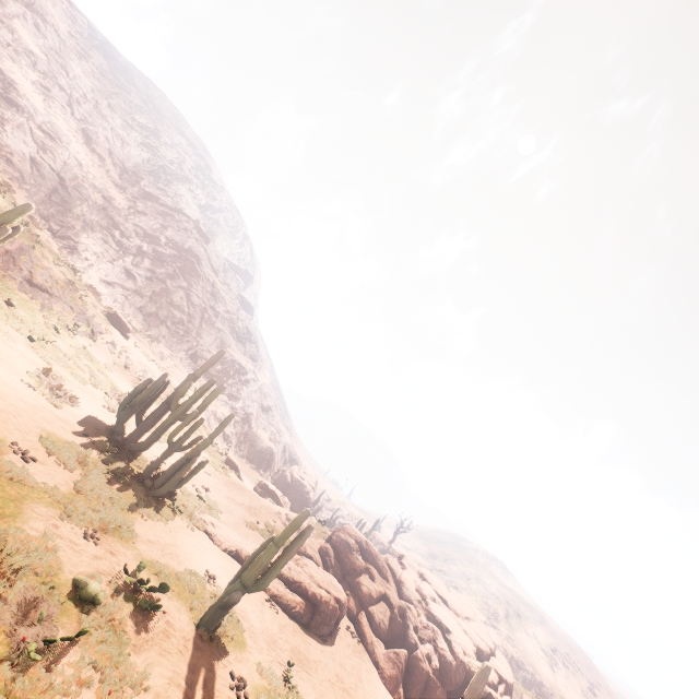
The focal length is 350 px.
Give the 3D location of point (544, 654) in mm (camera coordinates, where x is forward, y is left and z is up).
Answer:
(54781, -30558, -47848)

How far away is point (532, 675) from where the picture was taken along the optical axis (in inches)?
1901

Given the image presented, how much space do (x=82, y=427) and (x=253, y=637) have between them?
9.35 m

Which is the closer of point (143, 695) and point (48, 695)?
point (48, 695)

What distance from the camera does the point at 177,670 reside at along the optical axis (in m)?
6.72

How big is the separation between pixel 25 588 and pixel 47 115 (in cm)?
5857

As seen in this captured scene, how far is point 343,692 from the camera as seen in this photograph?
11.4 meters

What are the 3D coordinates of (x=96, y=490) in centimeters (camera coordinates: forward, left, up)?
(937, 678, -379)

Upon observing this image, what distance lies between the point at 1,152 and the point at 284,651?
46321 mm

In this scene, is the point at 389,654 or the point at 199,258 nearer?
the point at 389,654

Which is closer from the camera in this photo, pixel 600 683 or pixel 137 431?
pixel 137 431

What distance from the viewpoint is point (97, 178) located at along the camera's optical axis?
4656 cm

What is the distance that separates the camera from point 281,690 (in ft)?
28.8

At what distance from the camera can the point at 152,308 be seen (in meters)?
41.4

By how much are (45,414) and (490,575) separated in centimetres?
8307

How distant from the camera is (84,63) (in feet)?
193

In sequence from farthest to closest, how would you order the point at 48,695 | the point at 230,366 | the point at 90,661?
the point at 230,366, the point at 90,661, the point at 48,695

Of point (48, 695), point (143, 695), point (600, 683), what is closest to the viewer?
point (48, 695)

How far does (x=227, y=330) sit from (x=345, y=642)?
45347mm

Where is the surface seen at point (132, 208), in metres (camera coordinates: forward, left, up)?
(50.69, 31.44, 20.51)

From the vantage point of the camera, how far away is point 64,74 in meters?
51.3

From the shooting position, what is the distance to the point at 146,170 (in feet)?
206

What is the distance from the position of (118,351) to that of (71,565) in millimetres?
22827
